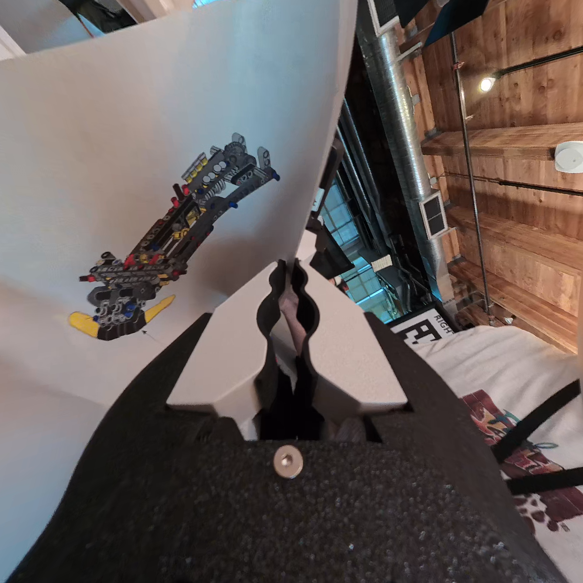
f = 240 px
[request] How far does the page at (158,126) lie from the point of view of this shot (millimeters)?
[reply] Depth: 107 millimeters.
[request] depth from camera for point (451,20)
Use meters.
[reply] Approximately 0.510 meters.
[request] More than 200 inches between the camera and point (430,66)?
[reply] no
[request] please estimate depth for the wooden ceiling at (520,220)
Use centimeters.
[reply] It's roughly 334.1 centimeters from the lens.
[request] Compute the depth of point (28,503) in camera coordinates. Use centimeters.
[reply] 8.9 centimeters.
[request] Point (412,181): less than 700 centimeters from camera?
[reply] yes
